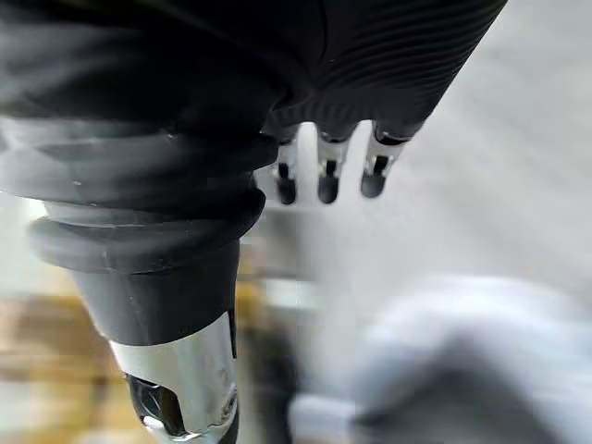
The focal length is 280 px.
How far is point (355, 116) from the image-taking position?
3.62 inches

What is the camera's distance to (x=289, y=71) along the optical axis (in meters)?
0.06

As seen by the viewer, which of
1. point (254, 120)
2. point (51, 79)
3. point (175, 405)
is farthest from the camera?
point (175, 405)

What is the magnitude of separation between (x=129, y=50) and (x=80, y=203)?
3.0 cm

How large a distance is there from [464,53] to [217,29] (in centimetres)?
6.8

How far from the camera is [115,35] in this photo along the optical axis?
0.04 m

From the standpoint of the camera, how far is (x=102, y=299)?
0.220 ft

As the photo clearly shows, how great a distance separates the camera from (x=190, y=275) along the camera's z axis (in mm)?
69

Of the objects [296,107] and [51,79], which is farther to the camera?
[296,107]

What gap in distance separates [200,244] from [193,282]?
0.54 inches

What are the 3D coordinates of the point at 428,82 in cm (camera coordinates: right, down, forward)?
(4.0, -4.3, 8.0)

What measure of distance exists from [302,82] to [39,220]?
0.222ft

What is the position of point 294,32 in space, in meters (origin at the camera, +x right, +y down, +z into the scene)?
(0.001, -0.038, 0.053)

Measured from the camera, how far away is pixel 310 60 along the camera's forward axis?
0.201 ft

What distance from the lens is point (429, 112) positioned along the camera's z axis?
0.312 feet

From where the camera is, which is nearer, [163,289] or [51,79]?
[51,79]

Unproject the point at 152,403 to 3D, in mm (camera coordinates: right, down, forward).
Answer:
(-41, 51, 84)

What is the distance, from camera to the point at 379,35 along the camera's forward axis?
0.06 metres

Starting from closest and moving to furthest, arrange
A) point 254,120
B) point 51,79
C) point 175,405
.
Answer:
point 51,79 → point 254,120 → point 175,405

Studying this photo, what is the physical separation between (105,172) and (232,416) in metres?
0.10

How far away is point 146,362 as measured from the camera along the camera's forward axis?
7.7 centimetres
